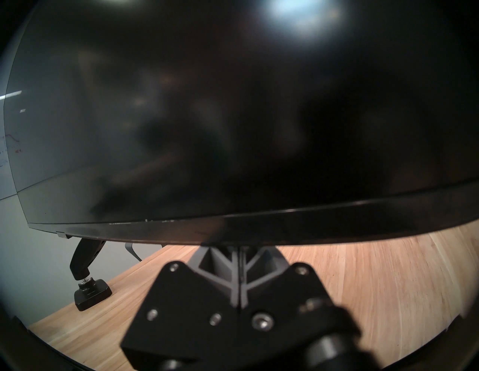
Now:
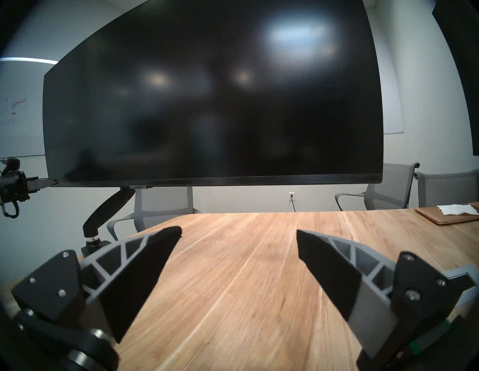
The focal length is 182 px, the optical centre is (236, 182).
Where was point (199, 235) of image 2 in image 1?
hidden
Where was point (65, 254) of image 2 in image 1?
on the gripper
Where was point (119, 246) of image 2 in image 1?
on the gripper
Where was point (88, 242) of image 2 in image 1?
[80, 285]
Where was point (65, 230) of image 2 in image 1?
hidden
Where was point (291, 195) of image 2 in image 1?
hidden
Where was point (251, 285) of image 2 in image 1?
out of view
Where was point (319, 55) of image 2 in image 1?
moved
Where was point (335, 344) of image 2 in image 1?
out of view
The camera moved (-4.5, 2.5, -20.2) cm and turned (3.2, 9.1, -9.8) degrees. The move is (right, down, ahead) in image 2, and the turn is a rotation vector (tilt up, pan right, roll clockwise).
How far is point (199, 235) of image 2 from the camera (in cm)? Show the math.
Same point in image 1: hidden, so can't triangulate
Estimated depth ≈ 63.1 cm
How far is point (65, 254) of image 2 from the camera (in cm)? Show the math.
Same point in image 1: it moves with the camera, so can't triangulate
Estimated depth ≈ 5.9 cm
